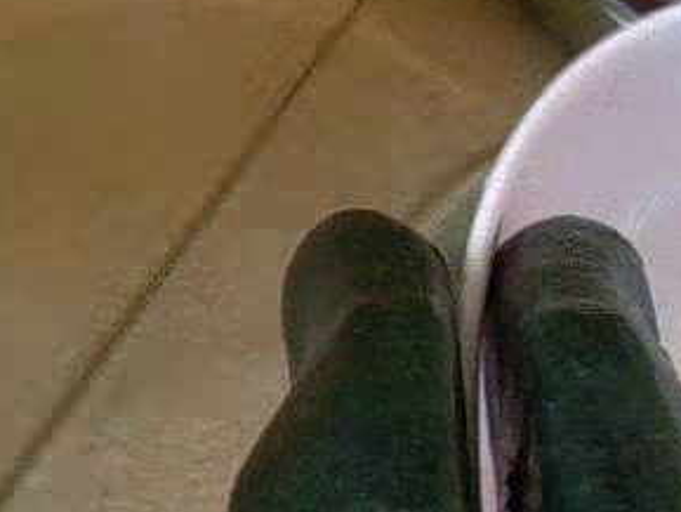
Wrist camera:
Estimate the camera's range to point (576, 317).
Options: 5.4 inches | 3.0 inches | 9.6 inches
3.0 inches
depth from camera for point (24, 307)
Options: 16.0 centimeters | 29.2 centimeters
16.0 centimeters
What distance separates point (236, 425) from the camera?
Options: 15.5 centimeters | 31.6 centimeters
15.5 centimeters
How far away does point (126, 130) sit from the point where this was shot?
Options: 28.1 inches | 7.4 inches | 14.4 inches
7.4 inches
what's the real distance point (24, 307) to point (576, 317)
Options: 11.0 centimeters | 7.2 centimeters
11.0 centimeters
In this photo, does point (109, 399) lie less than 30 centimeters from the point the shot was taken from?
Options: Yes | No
Yes
